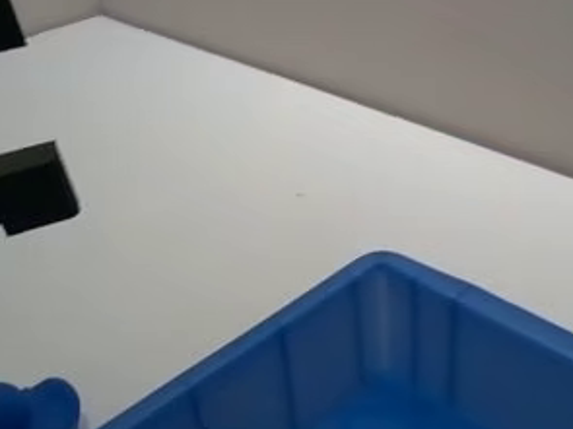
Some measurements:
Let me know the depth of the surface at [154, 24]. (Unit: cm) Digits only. 86.6
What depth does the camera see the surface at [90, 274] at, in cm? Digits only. 50.0
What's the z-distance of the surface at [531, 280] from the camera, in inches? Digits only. 17.6
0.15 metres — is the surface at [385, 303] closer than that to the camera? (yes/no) No.
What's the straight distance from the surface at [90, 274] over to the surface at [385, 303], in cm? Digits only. 21.7
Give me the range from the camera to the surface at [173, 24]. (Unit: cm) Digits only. 84.0
